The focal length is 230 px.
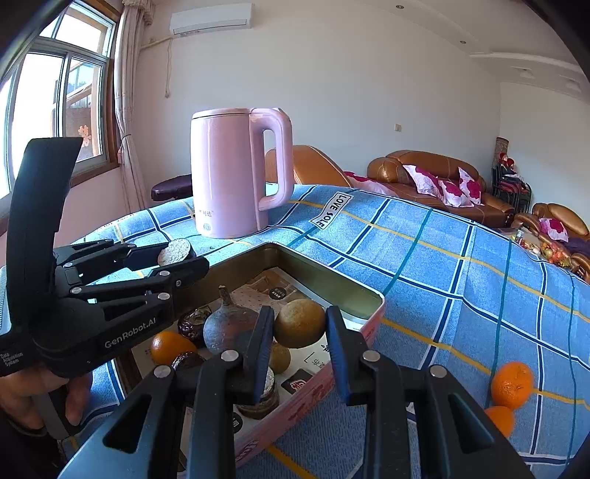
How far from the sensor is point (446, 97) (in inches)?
80.12

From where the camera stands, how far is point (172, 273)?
137 millimetres

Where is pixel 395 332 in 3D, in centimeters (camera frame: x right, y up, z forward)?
(9.4, -7.6, 19.5)

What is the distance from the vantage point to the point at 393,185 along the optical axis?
6.442 feet

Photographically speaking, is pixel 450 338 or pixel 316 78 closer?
pixel 450 338

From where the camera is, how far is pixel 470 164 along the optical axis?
8.405ft

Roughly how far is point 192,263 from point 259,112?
256 mm

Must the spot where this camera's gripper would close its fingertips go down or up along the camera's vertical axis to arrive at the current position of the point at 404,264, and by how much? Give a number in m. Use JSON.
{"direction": "up", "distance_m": 0.023}

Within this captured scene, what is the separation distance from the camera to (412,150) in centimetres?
234.3

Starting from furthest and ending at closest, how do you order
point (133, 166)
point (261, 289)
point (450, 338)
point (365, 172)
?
point (365, 172)
point (133, 166)
point (261, 289)
point (450, 338)

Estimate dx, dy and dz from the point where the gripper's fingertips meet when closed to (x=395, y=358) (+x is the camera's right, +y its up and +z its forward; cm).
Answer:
(8.4, -5.4, 3.8)

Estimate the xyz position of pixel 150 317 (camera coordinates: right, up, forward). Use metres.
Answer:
(-0.072, -0.031, 0.091)

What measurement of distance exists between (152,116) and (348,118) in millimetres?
2019

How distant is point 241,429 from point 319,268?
0.525 ft

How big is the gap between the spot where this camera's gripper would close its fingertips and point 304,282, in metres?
0.120

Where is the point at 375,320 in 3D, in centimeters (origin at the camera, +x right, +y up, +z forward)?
(5.9, -5.0, 15.9)

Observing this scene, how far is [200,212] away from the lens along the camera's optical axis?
0.358 metres

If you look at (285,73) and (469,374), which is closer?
(469,374)

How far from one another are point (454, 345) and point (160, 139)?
8.128 ft

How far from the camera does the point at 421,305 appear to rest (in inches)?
8.78

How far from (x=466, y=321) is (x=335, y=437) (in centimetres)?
18.3

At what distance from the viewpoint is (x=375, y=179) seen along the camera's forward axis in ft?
7.212

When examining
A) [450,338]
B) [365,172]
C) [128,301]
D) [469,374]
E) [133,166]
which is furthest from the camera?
[365,172]

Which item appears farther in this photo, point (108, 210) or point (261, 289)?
point (108, 210)

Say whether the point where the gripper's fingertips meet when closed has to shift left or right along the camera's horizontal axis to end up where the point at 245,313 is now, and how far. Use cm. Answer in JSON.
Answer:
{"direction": "left", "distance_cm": 4.1}

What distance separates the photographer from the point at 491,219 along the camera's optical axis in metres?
1.887

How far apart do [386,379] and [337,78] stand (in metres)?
2.590
